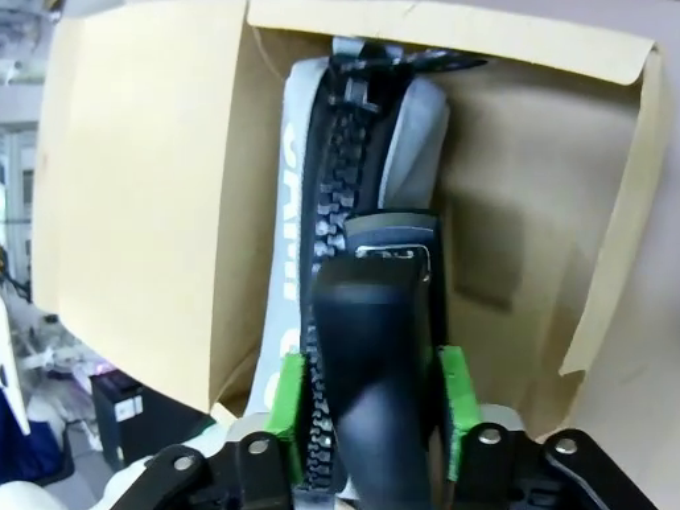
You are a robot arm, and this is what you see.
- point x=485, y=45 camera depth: 14.1cm
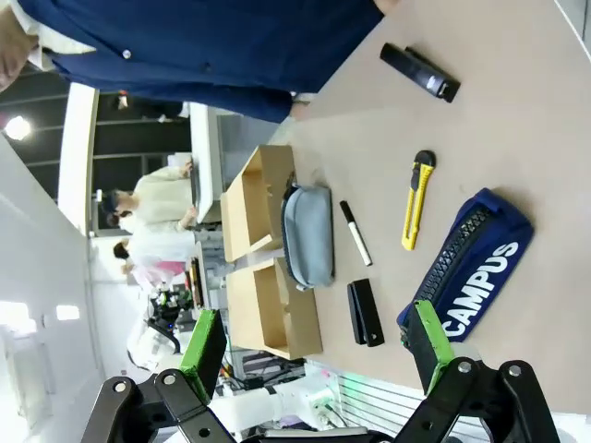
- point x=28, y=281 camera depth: 260.0cm
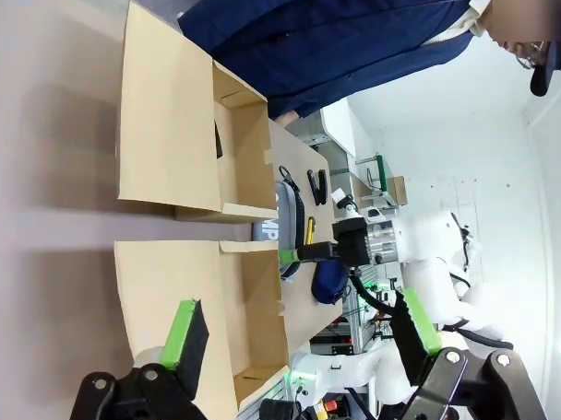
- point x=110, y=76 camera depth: 39.3cm
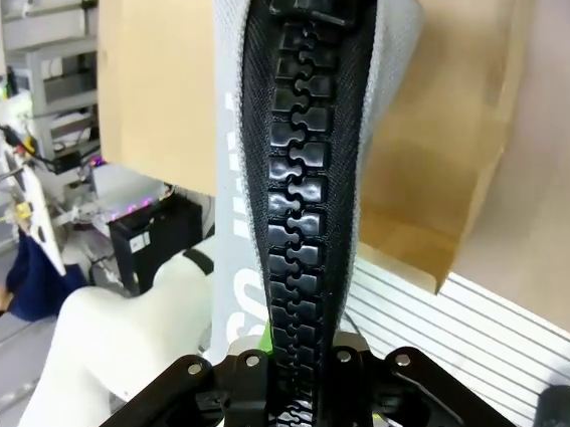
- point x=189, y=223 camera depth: 194.3cm
